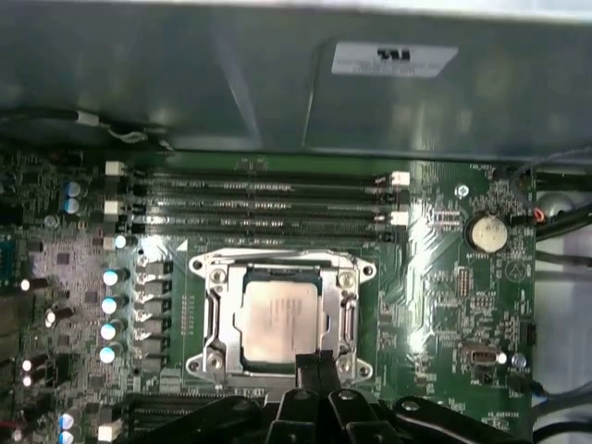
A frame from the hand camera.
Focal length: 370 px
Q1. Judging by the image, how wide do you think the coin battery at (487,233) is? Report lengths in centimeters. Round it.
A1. 2

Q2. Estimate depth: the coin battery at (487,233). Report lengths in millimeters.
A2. 200

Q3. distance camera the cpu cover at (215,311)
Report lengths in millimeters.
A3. 197

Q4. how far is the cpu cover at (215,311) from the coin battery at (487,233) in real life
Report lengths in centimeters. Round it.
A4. 15

